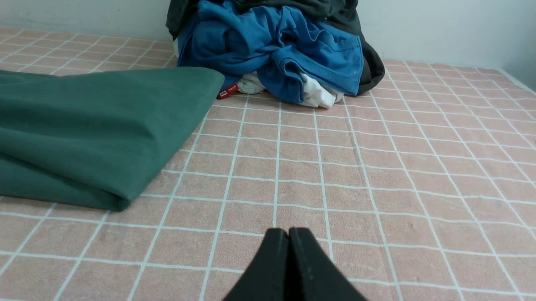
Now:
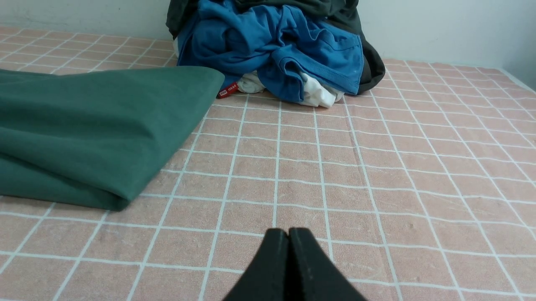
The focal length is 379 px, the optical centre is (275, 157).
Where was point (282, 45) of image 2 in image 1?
[282, 46]
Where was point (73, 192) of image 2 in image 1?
[74, 192]
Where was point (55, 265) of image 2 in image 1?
[55, 265]
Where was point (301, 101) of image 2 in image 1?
[301, 102]
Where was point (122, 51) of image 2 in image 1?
[122, 52]
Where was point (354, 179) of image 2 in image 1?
[354, 179]
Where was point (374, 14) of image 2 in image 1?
[374, 14]
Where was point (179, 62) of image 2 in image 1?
[179, 63]
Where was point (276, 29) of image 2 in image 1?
[275, 30]
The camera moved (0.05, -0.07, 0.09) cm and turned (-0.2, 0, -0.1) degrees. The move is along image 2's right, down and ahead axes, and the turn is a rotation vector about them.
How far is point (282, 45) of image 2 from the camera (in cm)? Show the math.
In image 1: (282, 46)
Lens distortion: small
Without the rotation = (282, 46) rotated by (0.2, 0, 0.1) degrees = (282, 45)
Shift in x = 282 - 282 = 0 px, too small to triangulate
Estimated depth: about 51.9 cm
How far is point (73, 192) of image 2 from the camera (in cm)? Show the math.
In image 1: (74, 192)
Lens distortion: small
Without the rotation = (74, 192) rotated by (0.2, 0, 0.1) degrees = (74, 190)
Shift in y = 190 - 192 = -2 px, too small to triangulate
Estimated depth: about 33.0 cm
